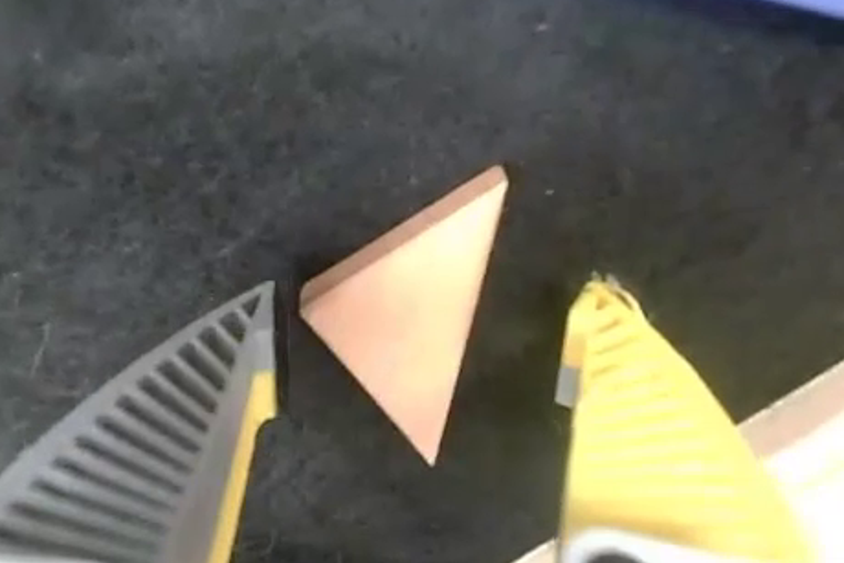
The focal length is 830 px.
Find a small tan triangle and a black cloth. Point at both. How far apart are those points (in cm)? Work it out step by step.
Small tan triangle: pixel (391, 310), depth: about 12.1 cm
Black cloth: pixel (131, 32), depth: about 10.5 cm
Gap in the image plane: about 5.1 cm
Depth gap = 12.1 - 10.5 = 1.6 cm
Distance = sqrt(gap in the image plane^2 + depth gap^2) = sqrt(5.1^2 + 1.6^2) = 5.3 cm
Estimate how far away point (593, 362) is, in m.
0.107
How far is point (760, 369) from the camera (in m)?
0.134
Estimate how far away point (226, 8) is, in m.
0.104
